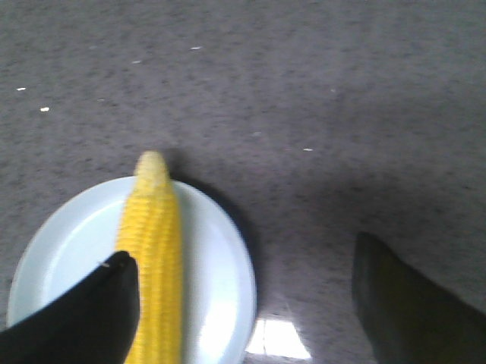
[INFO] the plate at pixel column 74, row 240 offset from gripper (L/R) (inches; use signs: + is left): +5.4
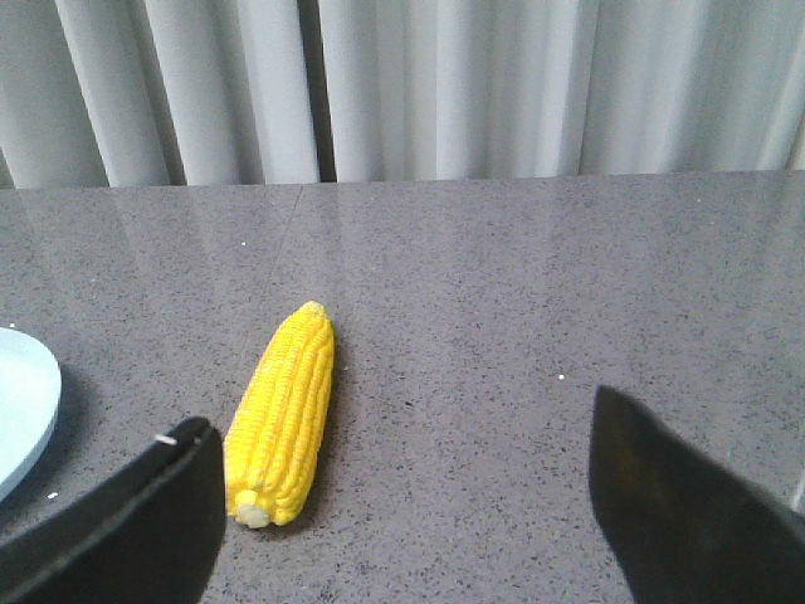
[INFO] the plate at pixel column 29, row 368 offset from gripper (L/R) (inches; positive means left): +10.2
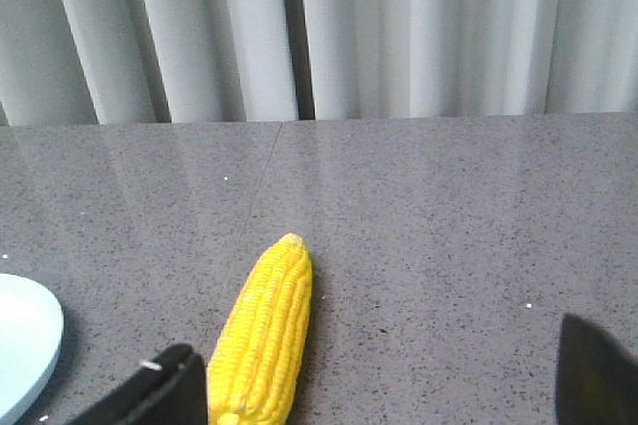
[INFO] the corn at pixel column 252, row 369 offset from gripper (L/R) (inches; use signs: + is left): +2.7
